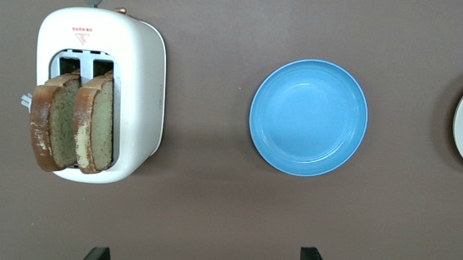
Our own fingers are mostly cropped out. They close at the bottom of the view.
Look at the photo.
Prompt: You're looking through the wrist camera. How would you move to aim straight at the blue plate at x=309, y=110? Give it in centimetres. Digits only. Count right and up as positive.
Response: (15.3, 6.6)

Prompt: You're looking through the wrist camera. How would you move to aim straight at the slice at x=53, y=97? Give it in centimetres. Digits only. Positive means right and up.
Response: (-17.5, 8.3)

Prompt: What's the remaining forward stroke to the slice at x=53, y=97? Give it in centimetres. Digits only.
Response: 18.4

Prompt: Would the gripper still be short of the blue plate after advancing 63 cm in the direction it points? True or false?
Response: false

